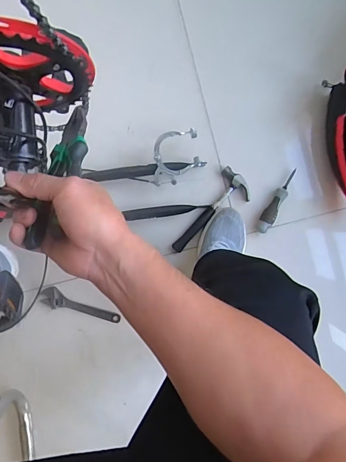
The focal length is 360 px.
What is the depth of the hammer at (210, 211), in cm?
84.4
